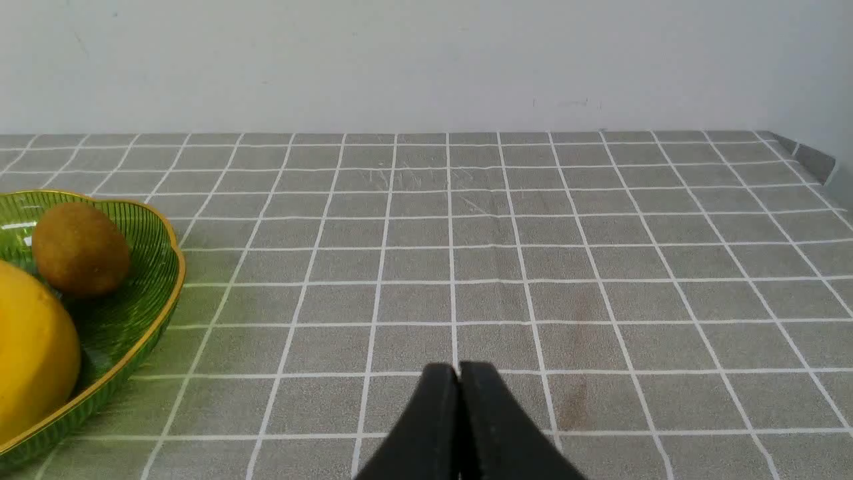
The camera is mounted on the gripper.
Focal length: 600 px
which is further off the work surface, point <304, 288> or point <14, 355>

point <14, 355>

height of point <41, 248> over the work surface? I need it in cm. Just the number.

4.0

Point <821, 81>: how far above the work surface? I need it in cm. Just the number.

5.0

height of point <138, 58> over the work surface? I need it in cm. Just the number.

7.0

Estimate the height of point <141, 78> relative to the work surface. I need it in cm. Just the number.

5.1

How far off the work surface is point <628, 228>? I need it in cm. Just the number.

0.0

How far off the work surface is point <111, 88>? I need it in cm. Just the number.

4.2

